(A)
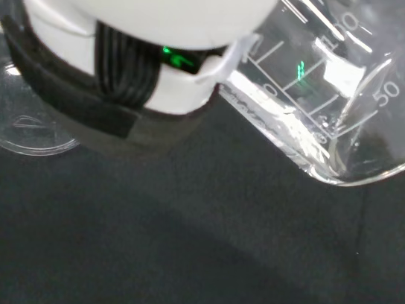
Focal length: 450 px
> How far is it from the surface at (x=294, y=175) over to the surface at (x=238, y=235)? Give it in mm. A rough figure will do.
About 59 mm apart.
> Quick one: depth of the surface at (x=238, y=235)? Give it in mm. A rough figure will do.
The surface at (x=238, y=235) sits about 253 mm away.
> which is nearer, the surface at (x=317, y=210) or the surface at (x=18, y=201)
That would be the surface at (x=18, y=201).
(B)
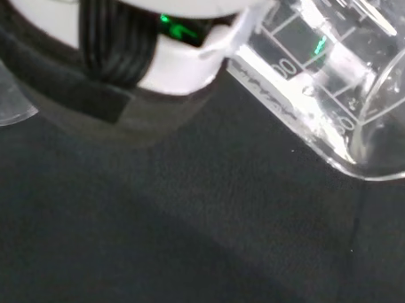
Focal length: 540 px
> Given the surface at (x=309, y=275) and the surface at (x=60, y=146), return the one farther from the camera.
The surface at (x=309, y=275) sits farther back.
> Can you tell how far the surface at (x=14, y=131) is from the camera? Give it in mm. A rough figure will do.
230 mm, roughly.
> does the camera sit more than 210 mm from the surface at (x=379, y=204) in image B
Yes.
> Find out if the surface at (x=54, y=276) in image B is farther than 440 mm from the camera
No.
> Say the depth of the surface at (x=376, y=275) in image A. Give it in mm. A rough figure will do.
Close to 280 mm.
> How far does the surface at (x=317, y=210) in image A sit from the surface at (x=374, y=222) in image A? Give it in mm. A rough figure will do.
Approximately 44 mm.
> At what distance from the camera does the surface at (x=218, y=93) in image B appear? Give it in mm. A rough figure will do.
That's 286 mm.
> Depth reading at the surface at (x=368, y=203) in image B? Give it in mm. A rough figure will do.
Close to 313 mm.
